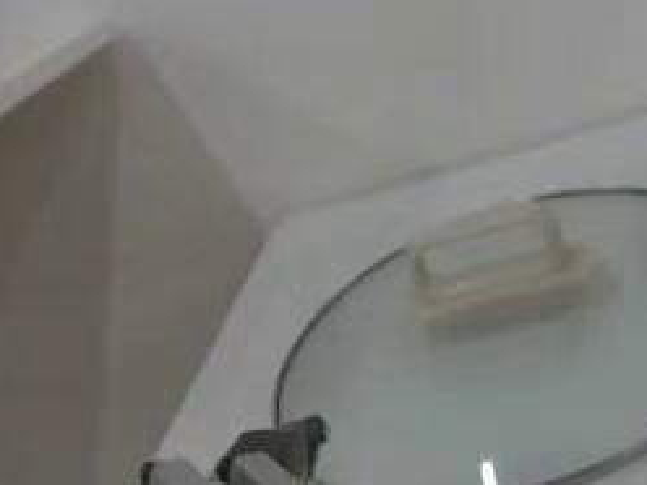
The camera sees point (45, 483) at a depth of 97.8 cm.
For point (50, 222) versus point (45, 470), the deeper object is point (45, 470).
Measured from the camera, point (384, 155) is 71.3 cm away.
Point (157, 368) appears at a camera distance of 87.3 cm.
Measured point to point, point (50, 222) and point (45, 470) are 30.9 cm apart.
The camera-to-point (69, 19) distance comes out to 71.6 cm.
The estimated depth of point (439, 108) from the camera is 68.2 cm.
